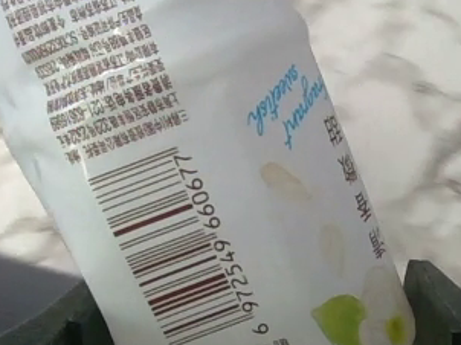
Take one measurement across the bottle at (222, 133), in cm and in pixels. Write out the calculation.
Actual span ≈ 5.2 cm
Edges: (49, 211), (326, 87)
Span in pixels = √((326 − 49)² + (211 − 87)²) = 303 px
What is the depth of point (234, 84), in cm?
10.7
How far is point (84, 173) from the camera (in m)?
0.107
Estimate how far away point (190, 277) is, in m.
0.111
